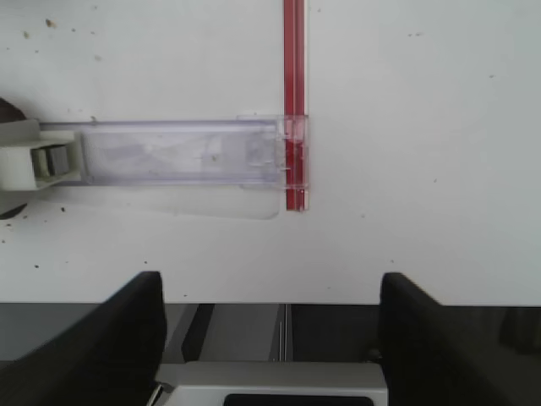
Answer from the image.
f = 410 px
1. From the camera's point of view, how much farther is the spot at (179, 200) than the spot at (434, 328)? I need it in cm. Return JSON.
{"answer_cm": 14.0}
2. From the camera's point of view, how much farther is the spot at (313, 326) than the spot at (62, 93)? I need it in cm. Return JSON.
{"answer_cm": 3.8}
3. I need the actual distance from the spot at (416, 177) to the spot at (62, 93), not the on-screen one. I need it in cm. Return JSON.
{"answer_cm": 18.9}
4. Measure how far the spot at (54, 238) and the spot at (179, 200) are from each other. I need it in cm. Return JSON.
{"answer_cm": 7.6}
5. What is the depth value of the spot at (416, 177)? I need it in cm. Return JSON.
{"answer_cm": 21.8}
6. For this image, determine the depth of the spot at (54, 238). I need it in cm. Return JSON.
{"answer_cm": 23.4}
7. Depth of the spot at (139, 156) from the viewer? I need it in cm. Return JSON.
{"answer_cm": 22.0}
